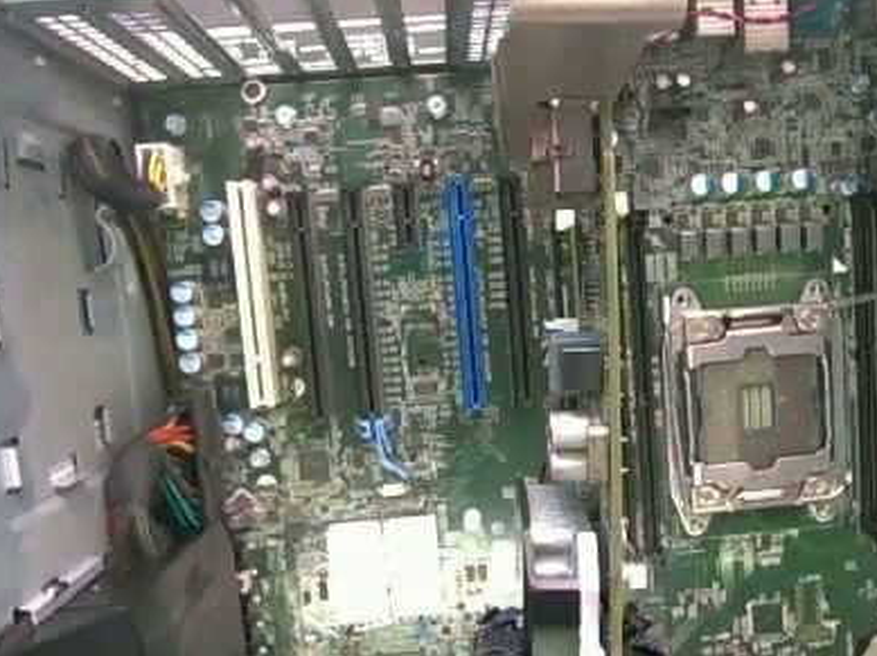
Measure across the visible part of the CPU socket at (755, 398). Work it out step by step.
Real size ≈ 8.4 cm
Edge pixels: (750, 307), (762, 507)
Size in the image = √((762 - 750)² + (507 - 307)²) = 200 px
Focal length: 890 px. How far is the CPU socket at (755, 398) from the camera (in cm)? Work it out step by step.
Depth = focal length · real size / size in the image = 890 · 8.4 / 200 = 37.4 cm
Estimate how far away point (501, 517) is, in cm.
36.7
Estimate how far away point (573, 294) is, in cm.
35.6
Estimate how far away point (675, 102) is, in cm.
35.0
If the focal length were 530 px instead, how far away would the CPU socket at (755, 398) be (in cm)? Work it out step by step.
Depth = focal length · real size / size in the image = 530 · 8.4 / 200 = 22.3 cm
